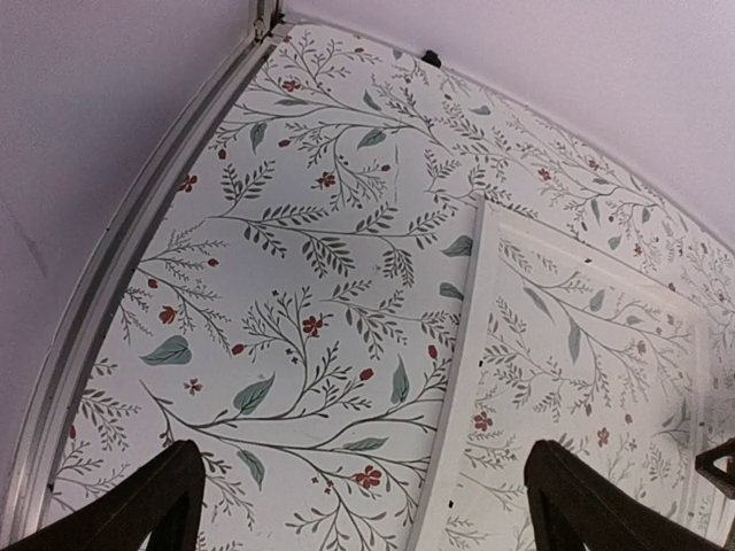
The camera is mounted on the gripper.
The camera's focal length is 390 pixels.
By my estimate, pixel (393, 309) is 27 cm from the camera.
Comparing pixel (405, 518) and pixel (635, 482), the smaller distance from the camera belongs to pixel (405, 518).
Seen from the camera, pixel (356, 340) lies at a depth of 26 cm.
The range from the camera to pixel (80, 266) is 26 cm.
